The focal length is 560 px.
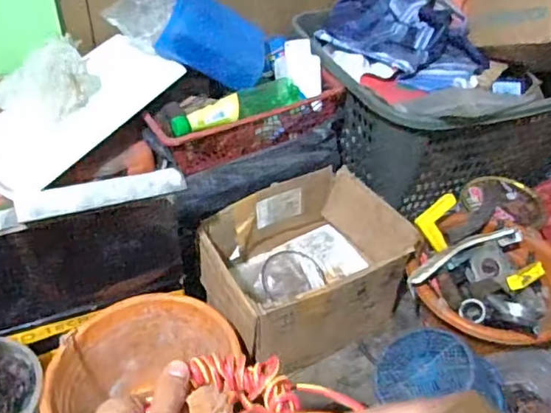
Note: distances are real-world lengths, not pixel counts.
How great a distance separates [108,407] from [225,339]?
0.46m

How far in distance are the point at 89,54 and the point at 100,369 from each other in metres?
0.51

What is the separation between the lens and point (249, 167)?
3.136 feet

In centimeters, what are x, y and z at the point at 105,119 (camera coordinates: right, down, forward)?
(-26.2, -13.4, 86.0)

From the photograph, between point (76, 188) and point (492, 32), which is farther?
point (492, 32)

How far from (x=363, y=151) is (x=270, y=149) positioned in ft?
0.58

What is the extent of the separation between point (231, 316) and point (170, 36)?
446 millimetres

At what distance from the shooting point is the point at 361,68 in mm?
1032

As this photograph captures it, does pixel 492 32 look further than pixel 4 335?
Yes

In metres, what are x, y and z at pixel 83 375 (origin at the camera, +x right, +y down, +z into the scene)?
(-0.271, 0.240, 0.792)

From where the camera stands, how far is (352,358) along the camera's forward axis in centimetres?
98.4

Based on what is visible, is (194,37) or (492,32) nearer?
(194,37)

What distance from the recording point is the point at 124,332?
836 millimetres

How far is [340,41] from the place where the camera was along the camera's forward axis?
1.08 metres

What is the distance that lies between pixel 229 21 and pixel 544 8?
523mm

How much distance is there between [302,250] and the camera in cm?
102.2

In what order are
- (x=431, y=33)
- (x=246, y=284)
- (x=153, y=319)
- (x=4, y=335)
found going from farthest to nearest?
(x=431, y=33) > (x=246, y=284) > (x=153, y=319) > (x=4, y=335)

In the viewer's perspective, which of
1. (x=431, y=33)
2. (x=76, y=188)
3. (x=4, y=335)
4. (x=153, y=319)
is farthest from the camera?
(x=431, y=33)

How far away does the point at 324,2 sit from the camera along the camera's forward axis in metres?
1.15

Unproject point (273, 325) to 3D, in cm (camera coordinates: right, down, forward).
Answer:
(-0.3, 16.6, 78.0)

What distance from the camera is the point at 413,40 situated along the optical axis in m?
1.07

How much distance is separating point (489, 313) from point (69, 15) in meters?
0.81

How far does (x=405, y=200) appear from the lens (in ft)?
3.31
